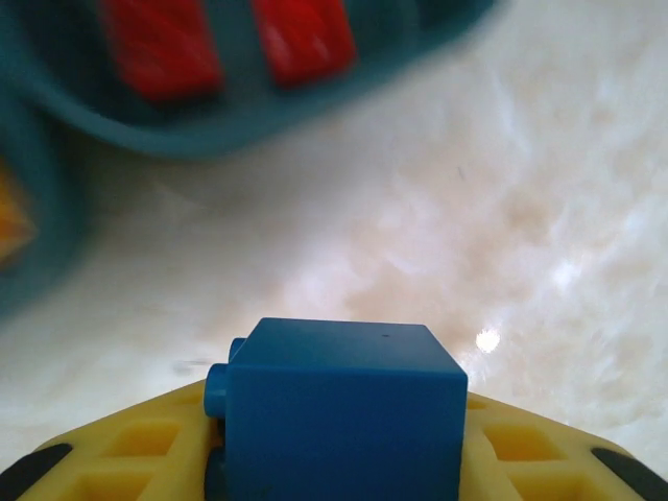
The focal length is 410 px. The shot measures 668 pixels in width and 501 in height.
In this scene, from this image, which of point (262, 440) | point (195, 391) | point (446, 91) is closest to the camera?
point (262, 440)

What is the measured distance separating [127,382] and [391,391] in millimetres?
149

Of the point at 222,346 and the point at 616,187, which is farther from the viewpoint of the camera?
the point at 616,187

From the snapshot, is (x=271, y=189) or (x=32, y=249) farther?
(x=271, y=189)

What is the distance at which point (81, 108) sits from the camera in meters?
0.11

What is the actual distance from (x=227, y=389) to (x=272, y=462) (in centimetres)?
1.4

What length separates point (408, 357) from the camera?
0.07m

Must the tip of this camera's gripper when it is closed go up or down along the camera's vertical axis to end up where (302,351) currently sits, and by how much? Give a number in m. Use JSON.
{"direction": "up", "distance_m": 0.018}

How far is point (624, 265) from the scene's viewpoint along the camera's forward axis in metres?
0.21

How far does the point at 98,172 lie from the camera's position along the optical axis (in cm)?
17.2

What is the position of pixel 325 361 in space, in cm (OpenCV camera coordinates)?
(0.0, 1.7, 6.6)

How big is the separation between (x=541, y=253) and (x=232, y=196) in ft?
0.49

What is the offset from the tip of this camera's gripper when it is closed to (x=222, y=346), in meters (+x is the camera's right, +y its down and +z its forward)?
(-0.046, 0.006, 0.085)

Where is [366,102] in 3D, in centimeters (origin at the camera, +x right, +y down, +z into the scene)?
(1.8, -6.9, 18.8)

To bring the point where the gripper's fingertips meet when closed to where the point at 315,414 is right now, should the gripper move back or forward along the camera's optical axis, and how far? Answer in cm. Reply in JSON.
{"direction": "back", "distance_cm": 3.0}

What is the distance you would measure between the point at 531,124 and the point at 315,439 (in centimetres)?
19.3

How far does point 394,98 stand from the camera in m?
0.19

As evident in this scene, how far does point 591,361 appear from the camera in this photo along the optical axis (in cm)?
20.3

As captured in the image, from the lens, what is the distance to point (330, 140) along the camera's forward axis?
186 millimetres

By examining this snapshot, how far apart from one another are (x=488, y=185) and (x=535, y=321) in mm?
70

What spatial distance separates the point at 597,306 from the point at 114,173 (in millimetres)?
235

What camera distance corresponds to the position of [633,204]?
0.678ft

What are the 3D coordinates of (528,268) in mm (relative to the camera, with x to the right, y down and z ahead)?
(98, 7, 199)

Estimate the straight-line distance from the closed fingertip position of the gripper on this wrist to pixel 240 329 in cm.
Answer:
9.4

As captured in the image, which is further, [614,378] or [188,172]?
[614,378]

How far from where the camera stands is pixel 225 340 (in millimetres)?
179

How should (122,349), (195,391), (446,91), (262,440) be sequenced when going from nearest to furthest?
(262,440)
(195,391)
(122,349)
(446,91)
